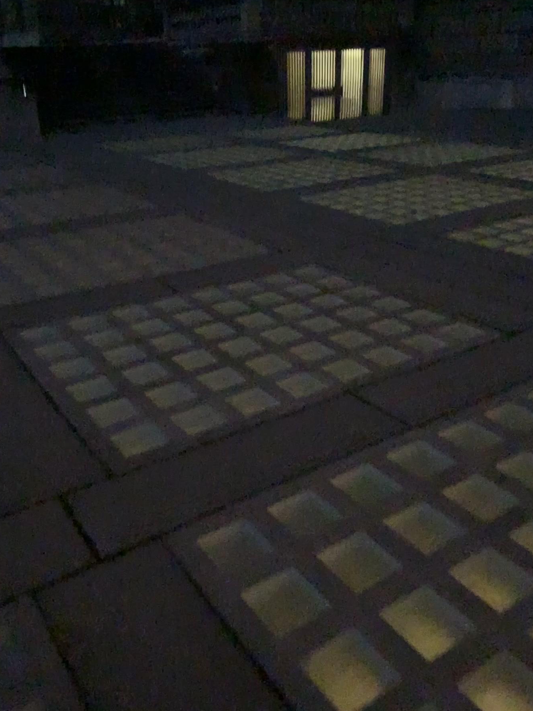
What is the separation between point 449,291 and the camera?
13.6ft

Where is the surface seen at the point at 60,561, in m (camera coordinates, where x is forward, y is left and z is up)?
(1.92, 0.62, -0.62)

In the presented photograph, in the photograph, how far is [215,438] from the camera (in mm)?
2576

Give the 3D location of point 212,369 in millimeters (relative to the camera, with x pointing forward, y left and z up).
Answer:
(3160, 265, -68)

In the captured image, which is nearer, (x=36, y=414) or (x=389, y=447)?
(x=389, y=447)

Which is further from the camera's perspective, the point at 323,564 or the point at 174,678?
the point at 323,564

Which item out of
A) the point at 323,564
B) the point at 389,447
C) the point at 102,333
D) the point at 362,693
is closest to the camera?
the point at 362,693

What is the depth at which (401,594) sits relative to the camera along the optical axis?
179 cm

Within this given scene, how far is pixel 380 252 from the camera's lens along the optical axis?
497cm

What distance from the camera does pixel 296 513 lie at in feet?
7.01

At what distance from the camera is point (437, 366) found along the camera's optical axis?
314 cm

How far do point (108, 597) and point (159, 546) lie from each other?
0.24m

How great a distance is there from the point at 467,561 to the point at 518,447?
0.70 meters

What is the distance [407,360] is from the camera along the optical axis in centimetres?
321

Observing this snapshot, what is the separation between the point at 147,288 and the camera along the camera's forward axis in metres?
4.27

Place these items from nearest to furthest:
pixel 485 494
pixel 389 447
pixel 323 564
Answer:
pixel 323 564 → pixel 485 494 → pixel 389 447

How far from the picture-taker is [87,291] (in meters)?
4.23

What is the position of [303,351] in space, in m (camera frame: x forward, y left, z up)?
(3.34, -0.19, 0.02)

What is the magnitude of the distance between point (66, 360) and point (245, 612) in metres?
1.92

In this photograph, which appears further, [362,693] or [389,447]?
[389,447]

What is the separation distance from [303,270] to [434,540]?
9.34ft

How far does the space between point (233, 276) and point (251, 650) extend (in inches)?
124

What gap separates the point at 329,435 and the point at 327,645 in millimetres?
1037
